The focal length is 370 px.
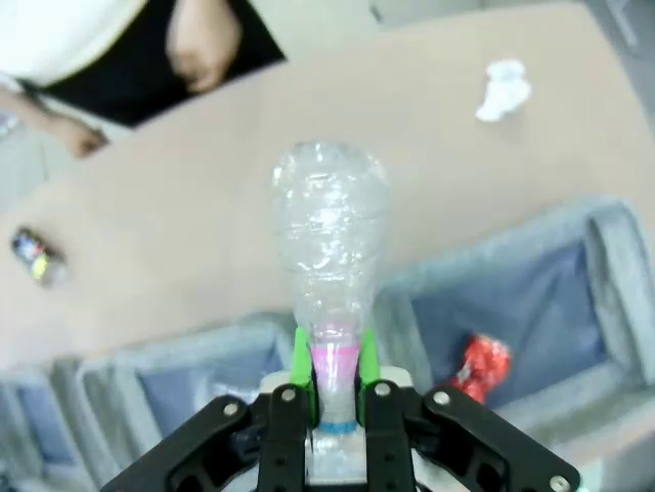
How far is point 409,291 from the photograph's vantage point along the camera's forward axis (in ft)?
1.232

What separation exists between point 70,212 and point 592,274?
69.4 cm

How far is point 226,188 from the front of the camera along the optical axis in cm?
42.4

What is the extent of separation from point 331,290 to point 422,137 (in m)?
0.315

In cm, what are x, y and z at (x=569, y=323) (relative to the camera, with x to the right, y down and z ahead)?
(27.1, 7.5, 34.8)

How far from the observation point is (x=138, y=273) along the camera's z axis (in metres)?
0.447

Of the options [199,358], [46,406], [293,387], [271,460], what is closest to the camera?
[271,460]

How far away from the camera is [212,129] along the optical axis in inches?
16.83

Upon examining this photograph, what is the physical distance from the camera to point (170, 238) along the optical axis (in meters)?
0.438

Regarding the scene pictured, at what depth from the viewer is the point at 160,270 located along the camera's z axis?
441mm

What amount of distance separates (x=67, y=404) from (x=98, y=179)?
318 millimetres

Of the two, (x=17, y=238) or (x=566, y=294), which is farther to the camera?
(x=17, y=238)

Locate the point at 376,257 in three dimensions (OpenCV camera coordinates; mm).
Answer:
(17, 1, 125)

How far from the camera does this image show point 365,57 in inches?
15.50

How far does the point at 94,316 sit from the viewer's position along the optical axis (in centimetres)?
46.2

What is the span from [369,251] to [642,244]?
324 mm

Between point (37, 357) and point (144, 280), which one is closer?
point (144, 280)
